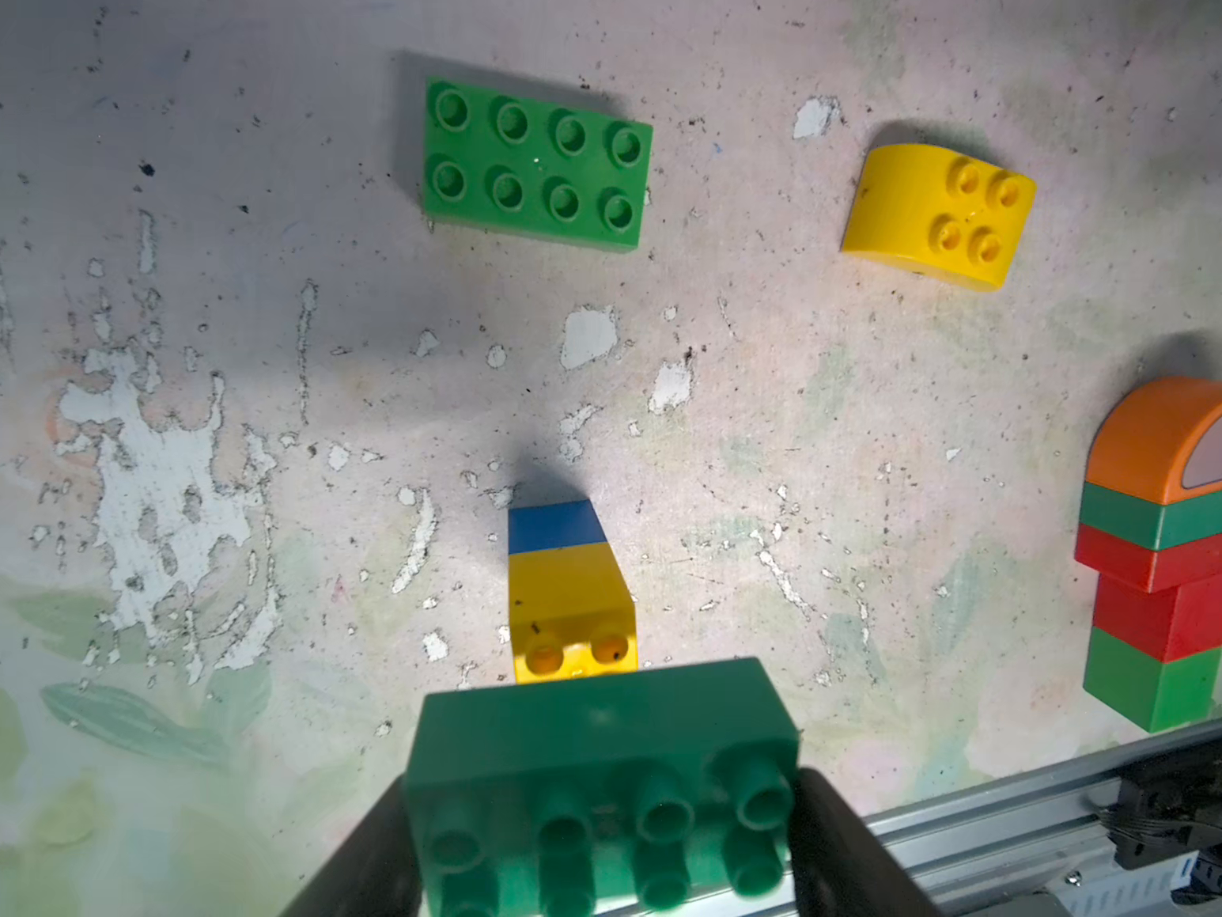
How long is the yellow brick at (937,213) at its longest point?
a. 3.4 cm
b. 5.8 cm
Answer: b
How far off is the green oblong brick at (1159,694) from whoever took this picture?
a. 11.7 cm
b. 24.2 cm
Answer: b
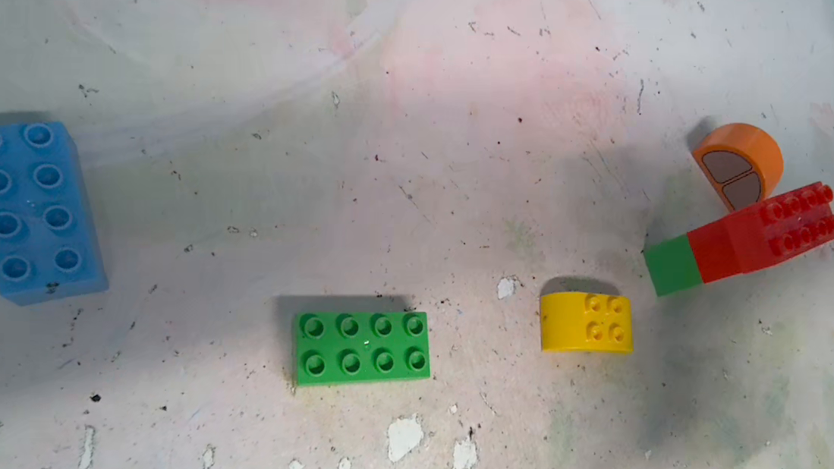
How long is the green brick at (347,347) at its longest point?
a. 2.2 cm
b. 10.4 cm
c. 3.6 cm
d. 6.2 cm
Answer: d
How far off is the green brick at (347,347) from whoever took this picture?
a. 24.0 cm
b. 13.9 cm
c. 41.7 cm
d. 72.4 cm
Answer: a
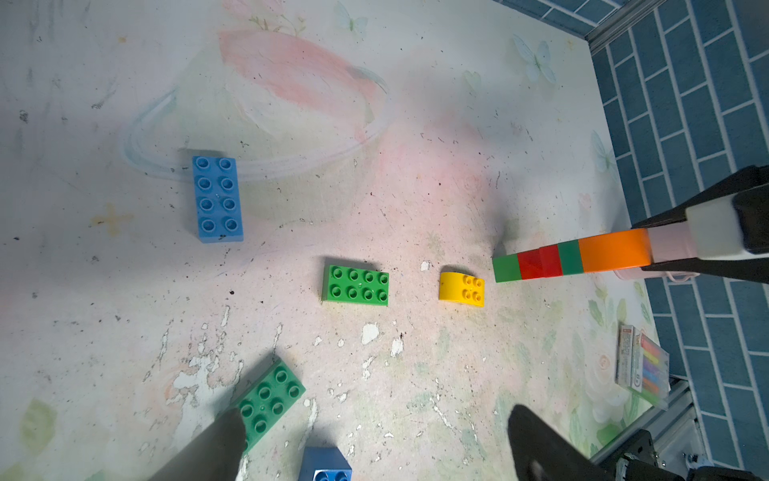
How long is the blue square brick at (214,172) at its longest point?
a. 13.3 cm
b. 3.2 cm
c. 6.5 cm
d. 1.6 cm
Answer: c
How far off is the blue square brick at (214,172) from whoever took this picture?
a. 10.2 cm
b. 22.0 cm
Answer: b
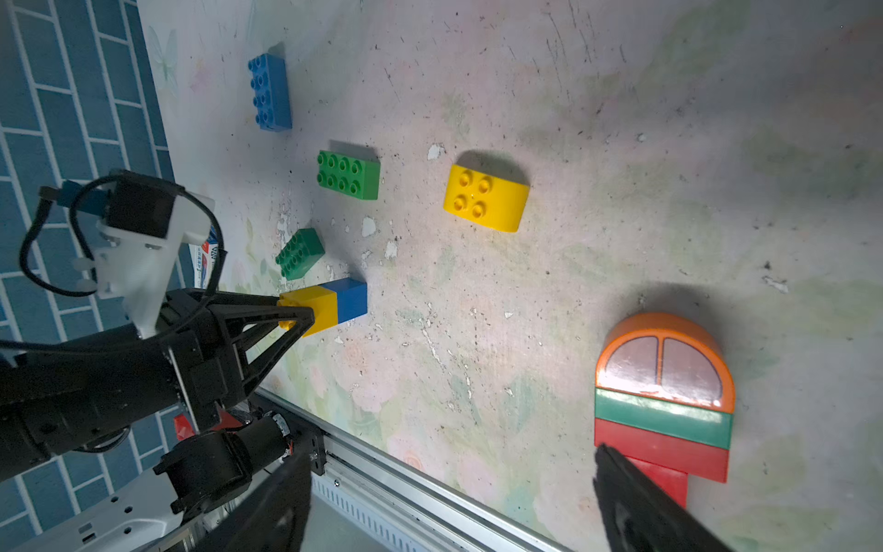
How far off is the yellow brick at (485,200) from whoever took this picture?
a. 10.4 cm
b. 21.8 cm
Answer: b
